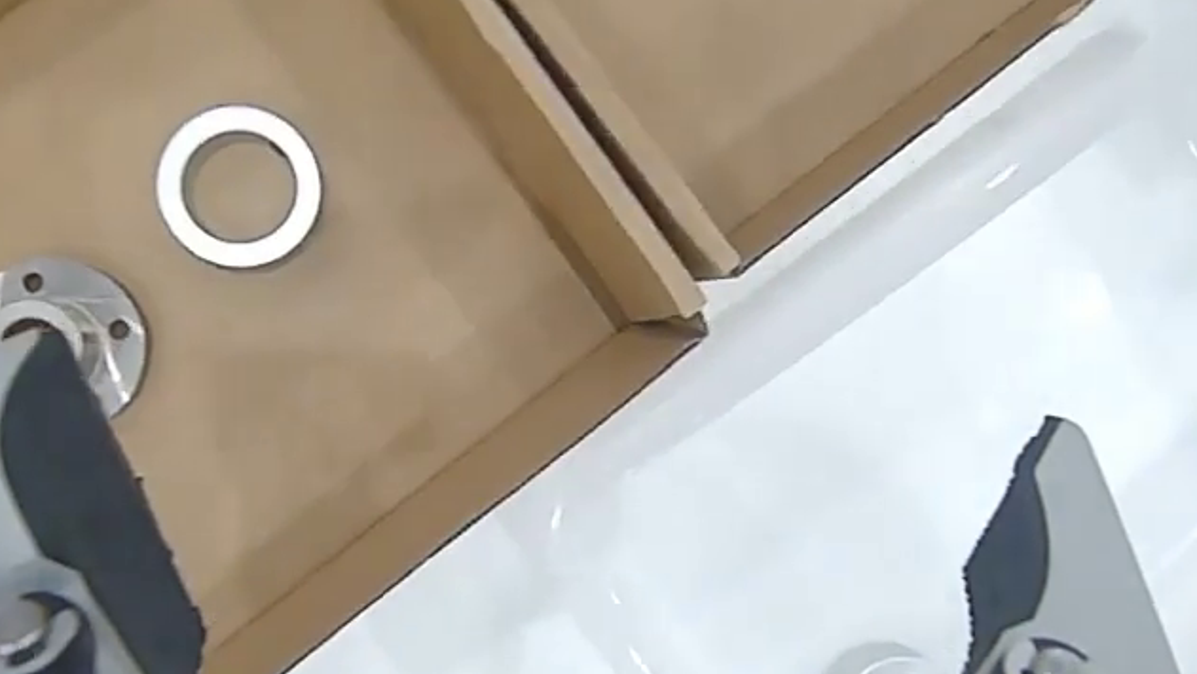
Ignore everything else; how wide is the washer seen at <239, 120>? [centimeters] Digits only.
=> 5
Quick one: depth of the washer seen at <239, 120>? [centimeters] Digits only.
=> 28
